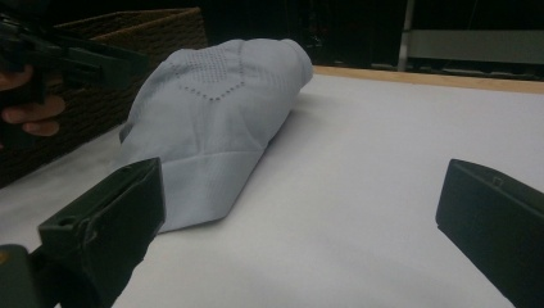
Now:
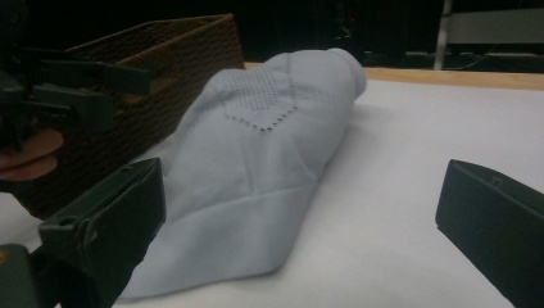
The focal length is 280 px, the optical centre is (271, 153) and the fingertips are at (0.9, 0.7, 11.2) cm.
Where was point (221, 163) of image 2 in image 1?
[172, 126]
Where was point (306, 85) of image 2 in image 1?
[254, 65]
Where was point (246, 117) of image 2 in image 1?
[198, 88]
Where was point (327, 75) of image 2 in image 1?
[275, 58]
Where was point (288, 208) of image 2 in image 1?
[231, 168]
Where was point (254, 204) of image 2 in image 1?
[200, 163]
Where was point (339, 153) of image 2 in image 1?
[286, 132]
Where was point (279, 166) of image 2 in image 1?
[224, 130]
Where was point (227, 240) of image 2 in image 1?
[174, 194]
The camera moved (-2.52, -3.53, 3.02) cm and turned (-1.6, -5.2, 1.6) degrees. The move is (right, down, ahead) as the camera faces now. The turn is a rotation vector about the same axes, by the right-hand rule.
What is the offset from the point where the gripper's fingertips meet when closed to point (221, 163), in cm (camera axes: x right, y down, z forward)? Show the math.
In image 1: (172, 126)
Lens distortion: small
Without the rotation = (172, 126) rotated by (1.6, 5.2, -1.6) degrees = (199, 121)
Disparity in y = 121 − 163 = -42 px
Pixels from centre = 121 − 153 = -32 px
Depth = (focal length × move down − pixels from centre × move ahead) ÷ disparity = (280 × (-3.53) − (-32) × 3.02) ÷ (-42) = (-988.4 − (-96.64)) ÷ (-42) = -891.76 ÷ (-42) = 21.2 cm
Right of the camera = (x − centre x) × depth ÷ focal length = (221 − 271) × 21.2 ÷ 280 = -3.8 cm
Down from the camera = (y − centre y) × depth ÷ focal length = (163 − 153) × 21.2 ÷ 280 = 0.8 cm
From the fingertips = (right, down, depth) − fingertips = (-3.8, 0.8, 21.2) − (0.9, 0.7, 11.2) = (-4.7, 0.1, 10.0) cm
Between the fingers? no
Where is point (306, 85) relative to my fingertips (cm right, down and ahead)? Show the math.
In image 1: (254, 65)
Lens distortion: small
Without the rotation = (254, 65) rotated by (1.6, 5.2, -1.6) degrees = (277, 57)
Disparity in x = 277 − 306 = -29 px
Pixels from centre = 277 − 271 = 6 px
Depth = (focal length × move right − pixels from centre × move ahead) ÷ disparity = (280 × (-2.52) − 6 × 3.02) ÷ (-29) = (-705.6 − 18.12) ÷ (-29) = -723.72 ÷ (-29) = 25.0 cm
Right of the camera = (x − centre x) × depth ÷ focal length = (306 − 271) × 25.0 ÷ 280 = 3.1 cm
Down from the camera = (y − centre y) × depth ÷ focal length = (85 − 153) × 25.0 ÷ 280 = -6.1 cm
From the fingertips = (right, down, depth) − fingertips = (3.1, -6.1, 25.0) − (0.9, 0.7, 11.2) = (2.2, -6.8, 13.8) cm
Between the fingers? no
